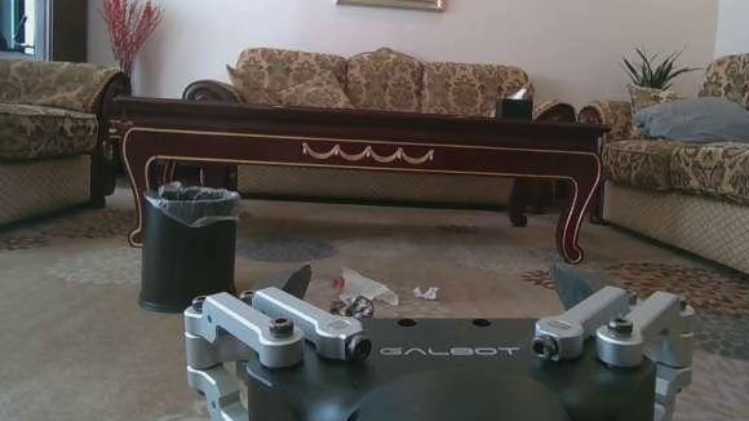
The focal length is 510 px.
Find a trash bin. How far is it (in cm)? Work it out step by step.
Pixel: (187, 257)
Edges: (144, 246), (234, 250)
Span in the image = sqrt((234 - 144)^2 + (250 - 246)^2) = 90 px
Actual span: about 20.1 cm
Distance from the camera = focal length * actual span / span in the image = 510 * 20.1 / 90 = 113.9 cm
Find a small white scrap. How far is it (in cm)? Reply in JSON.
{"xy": [431, 291], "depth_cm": 136.6}
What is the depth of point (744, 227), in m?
1.671
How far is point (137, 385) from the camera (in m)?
0.840
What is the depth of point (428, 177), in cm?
286.9
